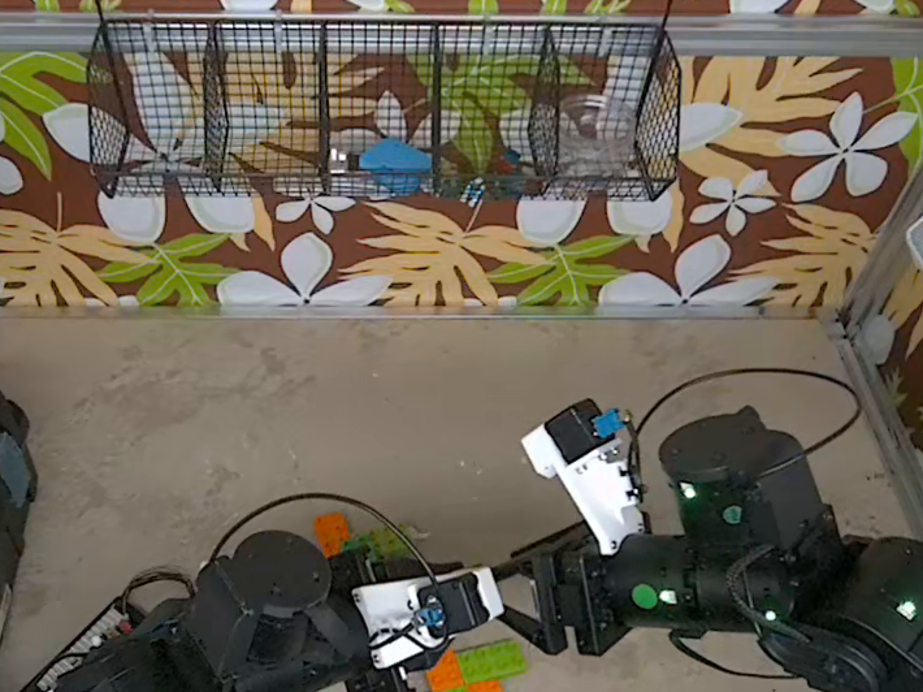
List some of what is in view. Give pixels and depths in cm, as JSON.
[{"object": "black wire basket", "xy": [519, 93], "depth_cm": 98.8}]
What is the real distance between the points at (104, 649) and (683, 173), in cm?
87.4
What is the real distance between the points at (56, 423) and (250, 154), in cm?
39.0
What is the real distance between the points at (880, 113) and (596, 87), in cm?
33.2
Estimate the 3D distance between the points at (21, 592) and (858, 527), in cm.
89.5
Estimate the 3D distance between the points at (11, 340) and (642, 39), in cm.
83.0
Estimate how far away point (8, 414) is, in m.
0.960
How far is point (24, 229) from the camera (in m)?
1.170
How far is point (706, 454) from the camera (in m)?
0.506
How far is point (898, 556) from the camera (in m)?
0.486
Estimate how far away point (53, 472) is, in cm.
108.0
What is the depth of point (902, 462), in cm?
113.9
